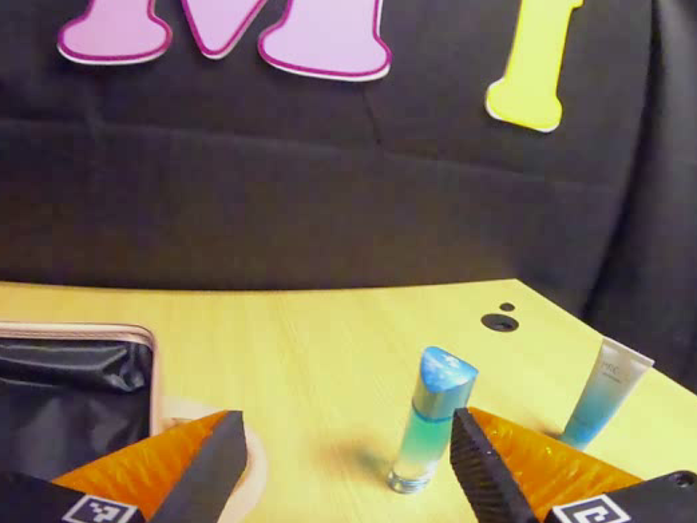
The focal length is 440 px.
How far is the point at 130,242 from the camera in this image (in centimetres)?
50.7

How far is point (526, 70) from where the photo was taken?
0.53 metres

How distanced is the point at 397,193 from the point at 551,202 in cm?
29.4

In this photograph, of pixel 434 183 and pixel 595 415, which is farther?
pixel 434 183

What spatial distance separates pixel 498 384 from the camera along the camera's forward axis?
0.46 meters

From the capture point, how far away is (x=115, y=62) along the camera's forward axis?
35.2cm

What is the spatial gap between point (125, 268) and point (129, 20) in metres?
0.36

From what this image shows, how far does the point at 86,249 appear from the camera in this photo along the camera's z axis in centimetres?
49.4

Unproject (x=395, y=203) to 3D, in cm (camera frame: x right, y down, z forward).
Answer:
(6.3, -8.8, 58.2)

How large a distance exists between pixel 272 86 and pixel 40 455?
1.547ft

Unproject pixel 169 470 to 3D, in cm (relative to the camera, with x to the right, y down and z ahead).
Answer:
(-5.0, 6.8, 10.1)

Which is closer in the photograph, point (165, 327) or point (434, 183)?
point (165, 327)

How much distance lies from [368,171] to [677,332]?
2.323ft

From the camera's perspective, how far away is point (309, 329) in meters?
0.55

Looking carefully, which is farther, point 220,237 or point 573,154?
point 573,154

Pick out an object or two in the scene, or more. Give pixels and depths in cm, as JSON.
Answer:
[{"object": "blue tube", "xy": [606, 392], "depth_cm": 29.8}, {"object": "blue-green bottle", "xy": [431, 416], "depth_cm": 25.1}]

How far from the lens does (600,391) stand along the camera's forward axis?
0.999ft

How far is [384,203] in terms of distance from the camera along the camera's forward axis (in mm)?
577
